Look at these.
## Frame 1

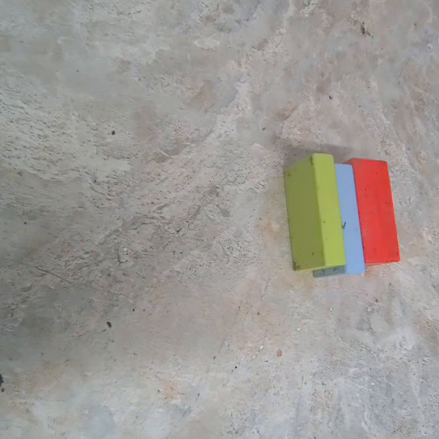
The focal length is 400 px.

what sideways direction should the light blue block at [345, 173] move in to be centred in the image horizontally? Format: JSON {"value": "left"}
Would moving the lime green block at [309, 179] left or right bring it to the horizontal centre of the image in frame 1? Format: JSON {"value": "left"}
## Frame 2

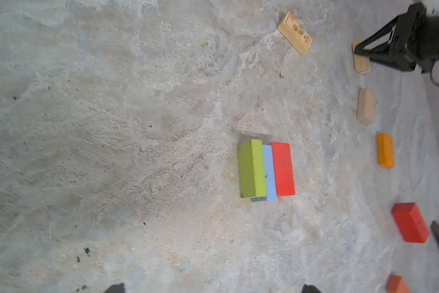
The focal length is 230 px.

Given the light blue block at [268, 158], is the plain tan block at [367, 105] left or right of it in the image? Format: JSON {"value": "right"}
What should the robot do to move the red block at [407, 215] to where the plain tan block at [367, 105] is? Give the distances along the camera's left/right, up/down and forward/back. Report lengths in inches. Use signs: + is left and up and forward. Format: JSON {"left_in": 2.2, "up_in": 7.2, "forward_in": 0.8}
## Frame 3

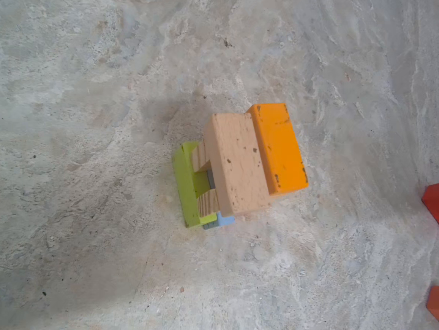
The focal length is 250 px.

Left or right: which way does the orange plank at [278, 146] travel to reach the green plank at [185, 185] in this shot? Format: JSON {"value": "left"}
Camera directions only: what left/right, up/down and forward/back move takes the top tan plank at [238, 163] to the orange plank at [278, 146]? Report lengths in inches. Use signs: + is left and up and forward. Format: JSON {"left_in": -1.2, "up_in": 0.5, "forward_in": 0.6}
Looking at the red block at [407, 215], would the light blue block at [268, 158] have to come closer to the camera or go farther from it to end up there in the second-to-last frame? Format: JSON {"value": "farther"}
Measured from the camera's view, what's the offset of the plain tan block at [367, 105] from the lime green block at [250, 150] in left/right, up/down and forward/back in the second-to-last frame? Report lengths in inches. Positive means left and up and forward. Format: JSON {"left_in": -9.5, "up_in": 3.4, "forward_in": 6.2}
